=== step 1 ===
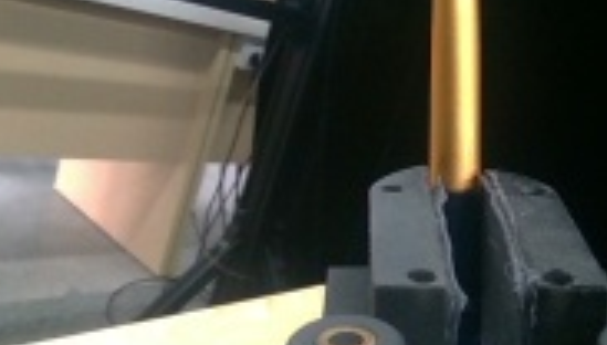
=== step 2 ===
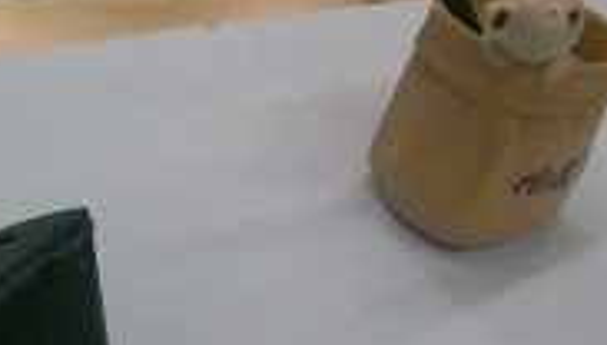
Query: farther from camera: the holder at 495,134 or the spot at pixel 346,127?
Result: spot at pixel 346,127
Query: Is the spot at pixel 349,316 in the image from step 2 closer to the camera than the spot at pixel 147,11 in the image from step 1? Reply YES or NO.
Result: YES
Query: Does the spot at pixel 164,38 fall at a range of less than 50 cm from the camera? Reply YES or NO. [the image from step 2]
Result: YES
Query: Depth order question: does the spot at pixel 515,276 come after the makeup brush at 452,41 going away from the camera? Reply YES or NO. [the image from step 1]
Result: NO
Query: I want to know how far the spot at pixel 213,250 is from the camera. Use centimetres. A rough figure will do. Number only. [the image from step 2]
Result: 25
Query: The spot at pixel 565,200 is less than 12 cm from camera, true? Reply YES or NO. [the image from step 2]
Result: NO
